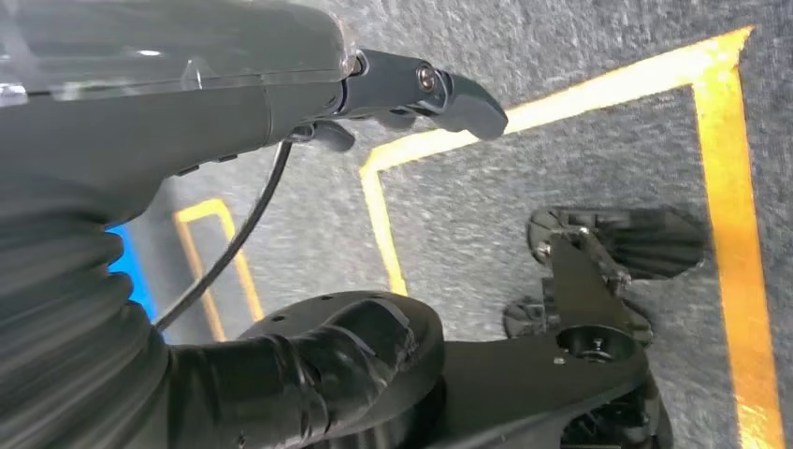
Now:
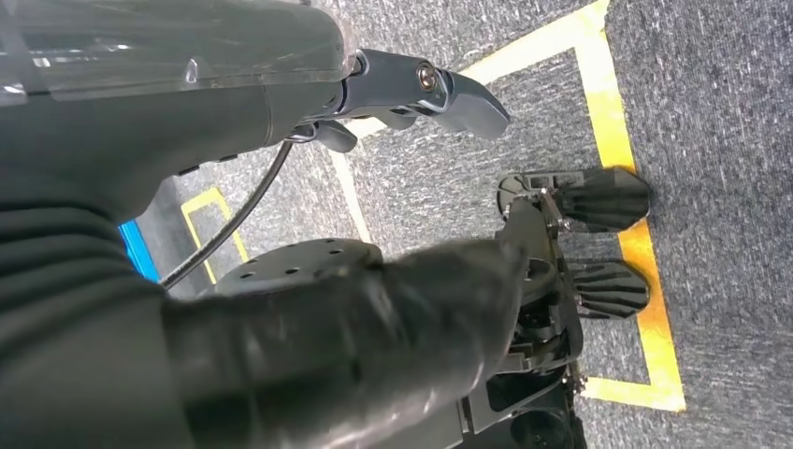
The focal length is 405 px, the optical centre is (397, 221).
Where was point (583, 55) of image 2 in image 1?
[703, 95]
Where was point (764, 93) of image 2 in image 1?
out of view
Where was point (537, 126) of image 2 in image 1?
[629, 170]
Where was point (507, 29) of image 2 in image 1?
[604, 56]
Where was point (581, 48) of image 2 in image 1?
[701, 85]
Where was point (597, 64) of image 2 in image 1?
[720, 104]
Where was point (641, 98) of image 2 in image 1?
[778, 150]
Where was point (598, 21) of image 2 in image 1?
[730, 55]
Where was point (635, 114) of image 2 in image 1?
[766, 168]
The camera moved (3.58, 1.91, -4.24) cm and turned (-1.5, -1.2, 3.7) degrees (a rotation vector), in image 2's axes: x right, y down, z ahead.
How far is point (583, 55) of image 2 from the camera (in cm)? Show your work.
In image 1: (703, 95)
Lens distortion: small
With the camera's turn undone = (703, 95) rotated by (1.5, 1.2, -3.7) degrees = (710, 61)
Disparity in x = 710 − 583 = 127 px
Pixels from centre = 710 − 397 = 313 px
Depth = (focal length × move right − pixels from centre × move ahead) / disparity = (405 × 3.58 − 313 × (-4.24)) / 127 = (1449.9 − (-1327.12)) / 127 = 2777.02 / 127 = 21.9 cm
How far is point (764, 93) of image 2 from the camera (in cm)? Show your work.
In image 1: out of view, so can't triangulate
Depth by eye ≈ 18.5 cm
